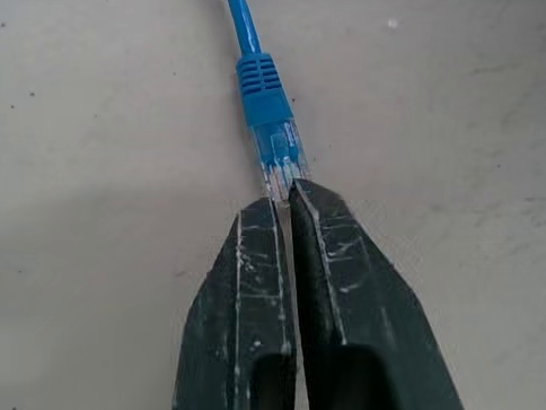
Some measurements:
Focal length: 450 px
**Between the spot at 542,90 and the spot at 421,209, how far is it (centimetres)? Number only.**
4.8

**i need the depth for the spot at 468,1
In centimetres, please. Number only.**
13.0

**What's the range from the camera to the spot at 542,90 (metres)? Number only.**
0.120

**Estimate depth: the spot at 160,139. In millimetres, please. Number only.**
117

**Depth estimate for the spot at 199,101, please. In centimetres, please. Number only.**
12.0

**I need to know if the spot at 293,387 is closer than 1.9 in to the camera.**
Nope.

